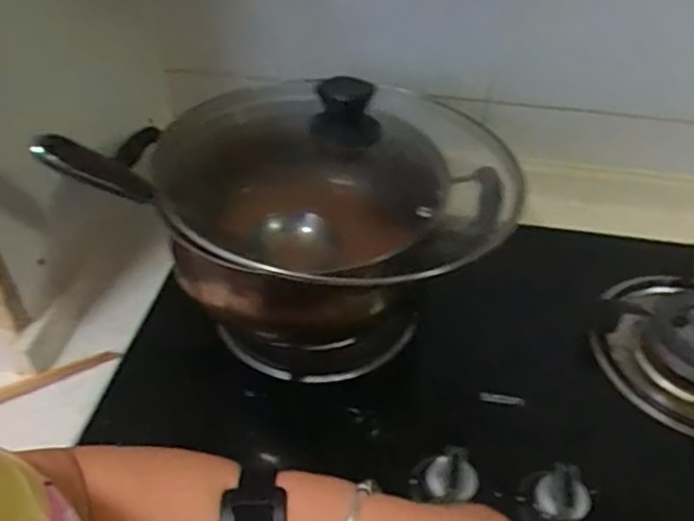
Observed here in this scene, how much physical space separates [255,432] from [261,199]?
0.809 ft

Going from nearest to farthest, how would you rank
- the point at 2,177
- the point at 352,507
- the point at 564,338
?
the point at 352,507
the point at 2,177
the point at 564,338

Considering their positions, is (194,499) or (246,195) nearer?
(194,499)

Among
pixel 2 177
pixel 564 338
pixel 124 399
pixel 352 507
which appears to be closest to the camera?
pixel 352 507

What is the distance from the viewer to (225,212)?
0.693m

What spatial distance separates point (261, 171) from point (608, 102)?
0.429 m

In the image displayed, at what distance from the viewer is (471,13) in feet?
2.018

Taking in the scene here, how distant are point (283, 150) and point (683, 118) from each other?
50.3cm

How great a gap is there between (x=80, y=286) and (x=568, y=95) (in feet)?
1.944

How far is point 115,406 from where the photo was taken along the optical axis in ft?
2.087

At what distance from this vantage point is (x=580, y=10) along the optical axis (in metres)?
0.647

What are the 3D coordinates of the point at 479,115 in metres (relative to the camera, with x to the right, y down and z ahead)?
(0.167, -0.183, 0.807)

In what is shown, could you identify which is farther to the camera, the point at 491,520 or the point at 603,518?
the point at 603,518

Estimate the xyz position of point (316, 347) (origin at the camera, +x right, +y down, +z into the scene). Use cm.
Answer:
(-3.1, 8.8, 64.8)

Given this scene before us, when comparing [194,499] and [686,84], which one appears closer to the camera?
[194,499]

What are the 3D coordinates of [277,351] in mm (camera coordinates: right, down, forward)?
(-68, 90, 630)

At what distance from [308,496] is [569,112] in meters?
0.603

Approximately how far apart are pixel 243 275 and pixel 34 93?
0.206 metres

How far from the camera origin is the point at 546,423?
0.723 metres

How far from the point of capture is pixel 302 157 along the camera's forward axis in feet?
2.212

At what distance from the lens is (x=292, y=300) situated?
1.724ft

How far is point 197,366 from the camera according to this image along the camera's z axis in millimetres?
626

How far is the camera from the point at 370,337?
0.659 metres
